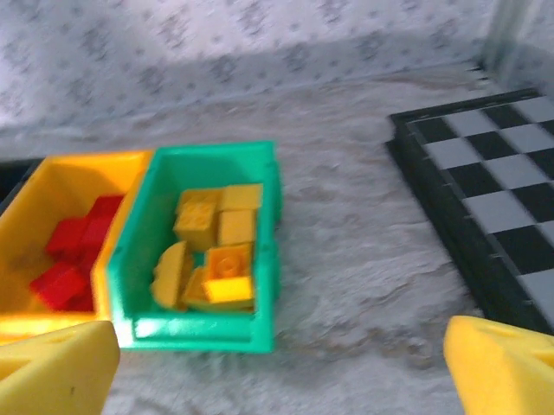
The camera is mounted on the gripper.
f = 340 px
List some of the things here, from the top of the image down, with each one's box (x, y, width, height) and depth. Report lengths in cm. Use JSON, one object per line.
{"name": "black and white checkerboard", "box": [405, 94, 149, 233], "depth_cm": 32.7}
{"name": "green plastic bin", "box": [107, 141, 175, 212], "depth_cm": 25.2}
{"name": "yellow plastic bin", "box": [0, 150, 153, 194], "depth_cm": 35.3}
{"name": "black plastic bin", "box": [0, 158, 42, 57], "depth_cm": 35.3}
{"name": "yellow toy block", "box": [220, 184, 42, 27], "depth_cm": 33.8}
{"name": "yellow toy block", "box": [176, 188, 46, 27], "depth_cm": 34.9}
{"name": "red toy block", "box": [87, 195, 37, 23], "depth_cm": 36.7}
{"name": "yellow toy block", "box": [173, 201, 43, 51], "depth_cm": 31.4}
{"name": "yellow toy block", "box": [218, 210, 37, 36], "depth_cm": 31.6}
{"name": "red toy block", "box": [80, 216, 33, 36], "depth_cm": 32.7}
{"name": "red toy block", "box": [45, 218, 43, 43], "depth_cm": 32.8}
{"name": "yellow toy block", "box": [151, 241, 42, 67], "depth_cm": 28.9}
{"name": "yellow toy block", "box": [203, 244, 51, 64], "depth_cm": 24.9}
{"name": "red toy block", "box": [29, 262, 59, 48], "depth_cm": 27.2}
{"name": "yellow toy block", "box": [182, 267, 71, 46], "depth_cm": 28.6}

